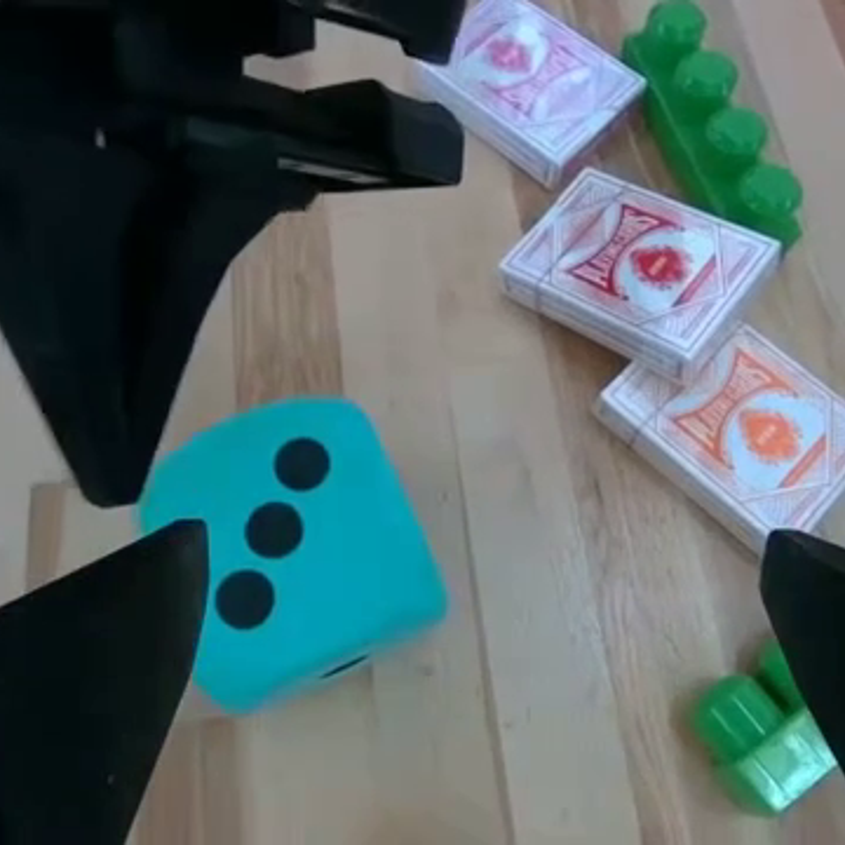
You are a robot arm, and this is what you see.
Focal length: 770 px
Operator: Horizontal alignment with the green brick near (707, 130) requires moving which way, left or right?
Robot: right
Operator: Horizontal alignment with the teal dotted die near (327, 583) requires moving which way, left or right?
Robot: left
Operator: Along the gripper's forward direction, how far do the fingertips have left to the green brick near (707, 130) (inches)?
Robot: 10.2 inches
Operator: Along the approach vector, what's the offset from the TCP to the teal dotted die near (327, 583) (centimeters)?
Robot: 9.5 centimeters
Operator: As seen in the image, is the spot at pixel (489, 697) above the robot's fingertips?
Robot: no
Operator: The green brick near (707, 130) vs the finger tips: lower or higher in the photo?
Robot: higher
